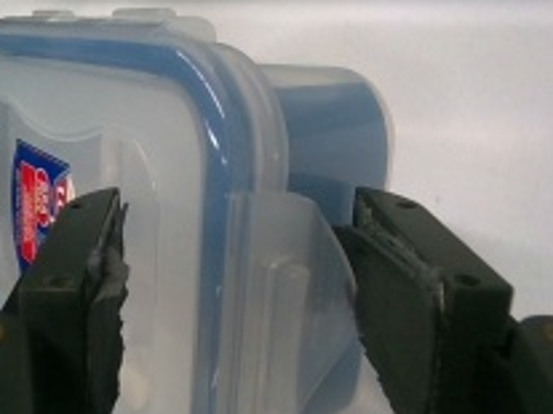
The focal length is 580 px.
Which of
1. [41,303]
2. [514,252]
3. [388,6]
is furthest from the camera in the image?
[388,6]

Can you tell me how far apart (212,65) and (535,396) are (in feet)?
0.18

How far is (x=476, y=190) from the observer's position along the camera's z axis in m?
0.15

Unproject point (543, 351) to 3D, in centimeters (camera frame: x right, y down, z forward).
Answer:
(2.9, 1.6, 6.8)

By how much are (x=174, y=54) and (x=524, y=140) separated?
0.10 m

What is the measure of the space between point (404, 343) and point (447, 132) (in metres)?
0.09

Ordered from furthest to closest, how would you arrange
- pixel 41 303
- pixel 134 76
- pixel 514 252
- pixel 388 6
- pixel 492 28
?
pixel 388 6 → pixel 492 28 → pixel 514 252 → pixel 134 76 → pixel 41 303

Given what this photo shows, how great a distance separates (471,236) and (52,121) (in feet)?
0.34

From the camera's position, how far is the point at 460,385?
0.08m

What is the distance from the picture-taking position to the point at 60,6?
13.61 inches

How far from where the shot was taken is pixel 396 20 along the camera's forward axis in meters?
0.19

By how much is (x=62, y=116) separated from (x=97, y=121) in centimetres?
2.1

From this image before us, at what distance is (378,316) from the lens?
9.1 cm

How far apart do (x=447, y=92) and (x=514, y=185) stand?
0.113 feet

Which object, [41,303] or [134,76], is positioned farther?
[134,76]

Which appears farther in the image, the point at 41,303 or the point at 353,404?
the point at 353,404

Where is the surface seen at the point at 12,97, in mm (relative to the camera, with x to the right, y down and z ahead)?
(-73, -31, 152)

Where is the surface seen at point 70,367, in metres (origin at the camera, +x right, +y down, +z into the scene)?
(-0.024, 0.019, 0.065)

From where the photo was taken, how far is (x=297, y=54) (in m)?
0.21

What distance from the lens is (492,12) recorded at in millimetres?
168

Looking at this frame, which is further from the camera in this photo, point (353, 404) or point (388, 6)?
point (388, 6)

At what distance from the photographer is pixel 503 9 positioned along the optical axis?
167mm

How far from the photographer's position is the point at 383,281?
0.09 meters
